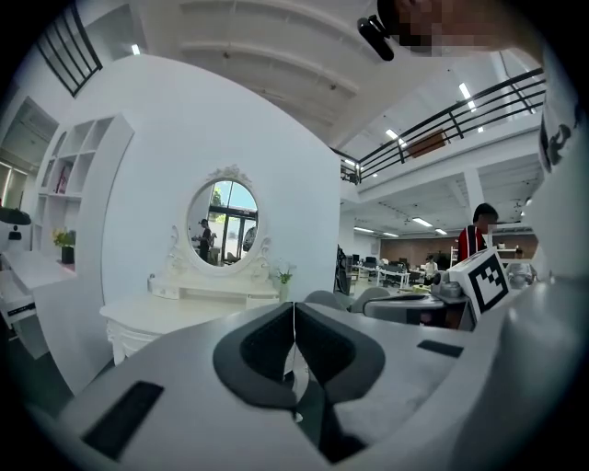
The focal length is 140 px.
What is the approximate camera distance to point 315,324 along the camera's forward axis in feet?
0.267

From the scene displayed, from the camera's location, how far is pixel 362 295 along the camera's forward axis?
134.6cm

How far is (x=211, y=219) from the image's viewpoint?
82.5 centimetres

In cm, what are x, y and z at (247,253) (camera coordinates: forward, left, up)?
(86.0, 31.0, -11.9)

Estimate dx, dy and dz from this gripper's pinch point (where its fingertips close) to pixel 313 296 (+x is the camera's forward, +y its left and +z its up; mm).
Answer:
(951, -136, -445)

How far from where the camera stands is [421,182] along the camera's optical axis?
1973 millimetres

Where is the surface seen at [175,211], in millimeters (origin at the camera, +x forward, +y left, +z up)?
(688, 733, 146)

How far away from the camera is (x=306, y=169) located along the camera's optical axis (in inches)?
42.89

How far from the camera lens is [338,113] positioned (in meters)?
3.612

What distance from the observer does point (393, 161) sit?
8.872ft

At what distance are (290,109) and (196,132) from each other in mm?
4602

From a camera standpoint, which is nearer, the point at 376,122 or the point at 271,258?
the point at 271,258

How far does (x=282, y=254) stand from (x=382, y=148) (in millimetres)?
3654

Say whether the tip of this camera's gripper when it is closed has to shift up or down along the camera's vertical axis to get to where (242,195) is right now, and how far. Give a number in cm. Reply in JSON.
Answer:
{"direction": "up", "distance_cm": 32.1}

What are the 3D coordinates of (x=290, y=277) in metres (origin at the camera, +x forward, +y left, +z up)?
(0.892, 0.034, -0.280)

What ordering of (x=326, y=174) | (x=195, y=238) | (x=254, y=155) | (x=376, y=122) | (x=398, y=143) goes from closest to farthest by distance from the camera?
(x=195, y=238) < (x=254, y=155) < (x=326, y=174) < (x=398, y=143) < (x=376, y=122)

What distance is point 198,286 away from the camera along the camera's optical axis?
669mm

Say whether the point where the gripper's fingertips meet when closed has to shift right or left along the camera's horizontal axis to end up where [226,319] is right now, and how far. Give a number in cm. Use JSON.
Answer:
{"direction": "left", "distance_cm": 5.2}

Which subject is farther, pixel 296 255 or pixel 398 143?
pixel 398 143

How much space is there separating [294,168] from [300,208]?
1.075 ft

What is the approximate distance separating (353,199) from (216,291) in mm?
3650

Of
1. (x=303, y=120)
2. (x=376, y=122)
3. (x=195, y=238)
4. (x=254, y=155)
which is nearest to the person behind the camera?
(x=195, y=238)

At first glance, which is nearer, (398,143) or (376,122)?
(398,143)

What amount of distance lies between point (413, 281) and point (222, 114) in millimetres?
7744

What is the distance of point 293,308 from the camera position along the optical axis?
105 millimetres

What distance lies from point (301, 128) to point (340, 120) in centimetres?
427.1

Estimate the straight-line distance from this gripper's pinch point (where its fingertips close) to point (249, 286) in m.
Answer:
0.830
